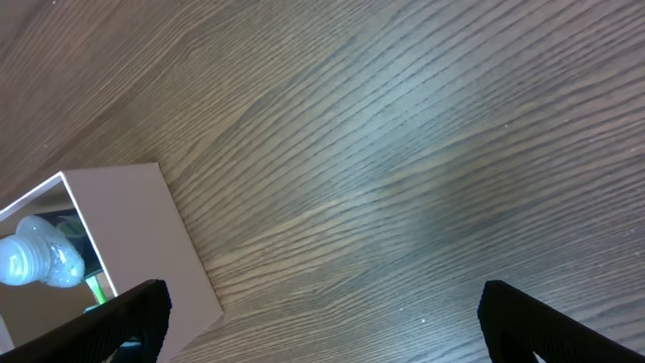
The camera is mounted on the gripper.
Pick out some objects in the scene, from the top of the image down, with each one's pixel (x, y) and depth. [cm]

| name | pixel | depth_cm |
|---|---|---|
| white box | [132, 221] | 30.7 |
| clear plastic bottle | [37, 250] | 27.5 |

